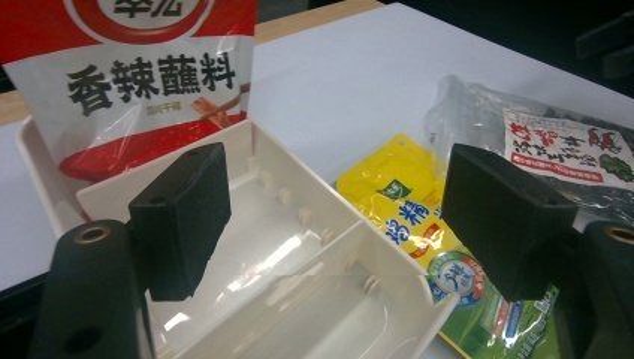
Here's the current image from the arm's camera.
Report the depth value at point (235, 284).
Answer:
Maybe 9 inches.
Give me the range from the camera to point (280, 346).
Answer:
Estimated at 8 inches.
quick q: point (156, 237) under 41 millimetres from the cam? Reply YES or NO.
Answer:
NO
